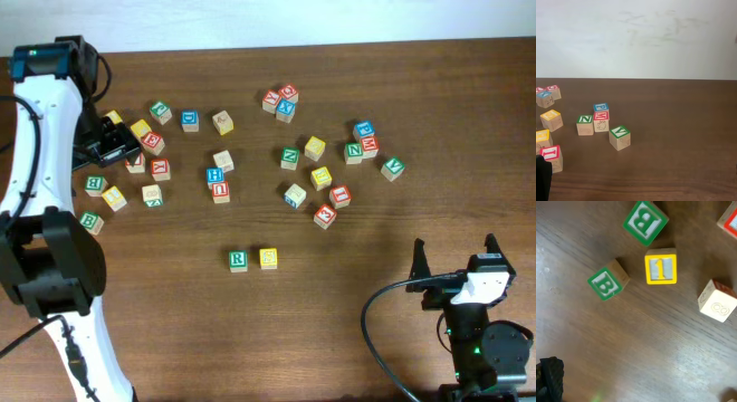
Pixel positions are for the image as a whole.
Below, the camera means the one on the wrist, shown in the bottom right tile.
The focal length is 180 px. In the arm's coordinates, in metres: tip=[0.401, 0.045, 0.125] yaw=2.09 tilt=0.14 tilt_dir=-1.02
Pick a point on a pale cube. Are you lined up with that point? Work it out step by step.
Pale cube: pixel (718, 301)
Going straight down, the gripper lands at: (667, 280)
Error right in the picture ≈ 0.055 m
Error up in the picture ≈ -0.009 m
Picture right, in the arm's axes = (cos(yaw), sin(yaw)) = (cos(2.09), sin(2.09)) = (-0.496, 0.868)
Picture up, in the arm's axes = (-sin(yaw), cos(yaw)) = (-0.868, -0.496)
Move = error right × picture right + error up × picture up = 0.055 × (-0.496, 0.868) + (-0.009) × (-0.868, -0.496) = (-0.019, 0.052) m
New position = tip + move = (0.401, 0.045) + (-0.019, 0.052) = (0.382, 0.097) m
Length of the move = √((-0.019)² + 0.052²) = 0.055 m
Lined up (within 0.02 m)? 0.055 ≥ 0.02, so no
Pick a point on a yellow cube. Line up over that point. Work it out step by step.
Yellow cube: pixel (660, 267)
Going straight down, the gripper lands at: (667, 280)
Error right in the picture ≈ -0.006 m
Error up in the picture ≈ 0.023 m
Picture right, in the arm's axes = (cos(yaw), sin(yaw)) = (cos(2.09), sin(2.09)) = (-0.496, 0.868)
Picture up, in the arm's axes = (-sin(yaw), cos(yaw)) = (-0.868, -0.496)
Move = error right × picture right + error up × picture up = -0.006 × (-0.496, 0.868) + 0.023 × (-0.868, -0.496) = (-0.017, -0.017) m
New position = tip + move = (0.401, 0.045) + (-0.017, -0.017) = (0.384, 0.028) m
Length of the move = √((-0.017)² + (-0.017)²) = 0.024 m
Lined up already (within 0.02 m)? 0.024 ≥ 0.02, so no
